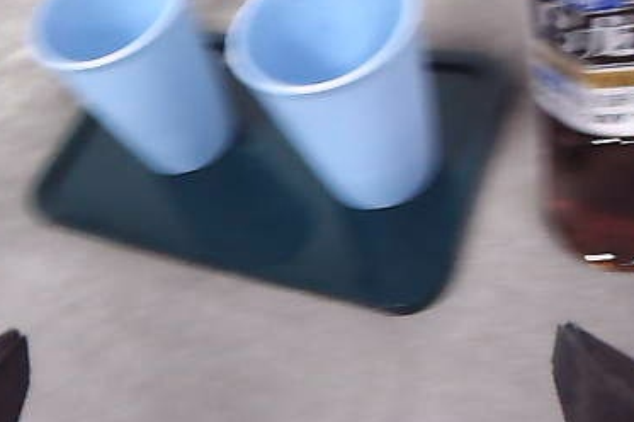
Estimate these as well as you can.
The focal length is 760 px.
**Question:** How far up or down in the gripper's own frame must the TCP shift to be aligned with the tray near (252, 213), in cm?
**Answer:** down 10.2

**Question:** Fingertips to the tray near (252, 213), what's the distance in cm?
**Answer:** 29.5

